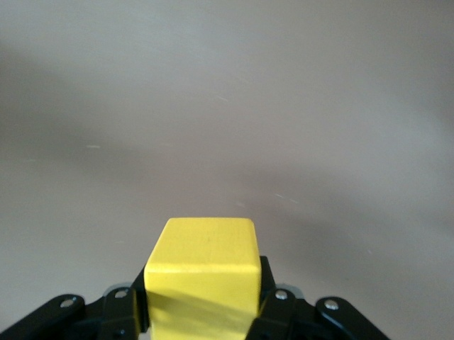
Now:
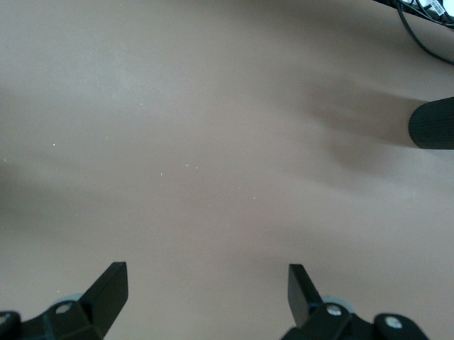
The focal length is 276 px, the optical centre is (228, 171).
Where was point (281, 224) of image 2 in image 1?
[404, 290]
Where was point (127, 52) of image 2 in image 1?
[218, 12]
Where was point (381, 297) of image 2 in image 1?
out of view
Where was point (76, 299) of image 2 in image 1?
on the gripper
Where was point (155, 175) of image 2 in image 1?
[237, 202]
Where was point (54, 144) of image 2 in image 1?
[100, 143]
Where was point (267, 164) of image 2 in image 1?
[403, 208]
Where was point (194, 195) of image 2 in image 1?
[288, 235]
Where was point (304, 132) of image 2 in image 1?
out of view
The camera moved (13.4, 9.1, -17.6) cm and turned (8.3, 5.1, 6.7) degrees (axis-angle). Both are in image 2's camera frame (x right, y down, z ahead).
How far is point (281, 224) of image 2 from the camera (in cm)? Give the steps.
Match in image 1: (404, 290)
Lens distortion: small
With the camera's turn undone = (404, 290) rotated by (-8.3, -5.1, -6.7) degrees = (397, 312)
Disparity in x = 397 − 281 = 116 px
Pixels from centre = 397 − 228 = 169 px
Depth = (focal length × move right − pixels from centre × move ahead) ÷ disparity = (276 × 13.4 − 169 × (-17.6)) ÷ 116 = (3698.4 − (-2974.4)) ÷ 116 = 6672.8 ÷ 116 = 57.5 cm
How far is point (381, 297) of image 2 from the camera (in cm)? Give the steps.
Match in image 1: out of view, so can't triangulate
Depth by eye ≈ 59.1 cm
